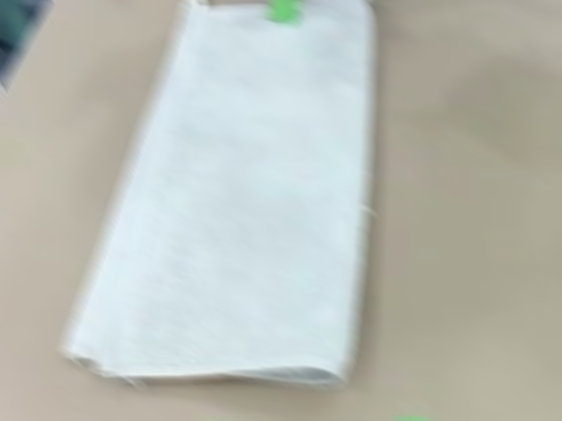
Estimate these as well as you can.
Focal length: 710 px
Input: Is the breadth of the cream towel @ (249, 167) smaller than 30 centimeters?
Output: yes
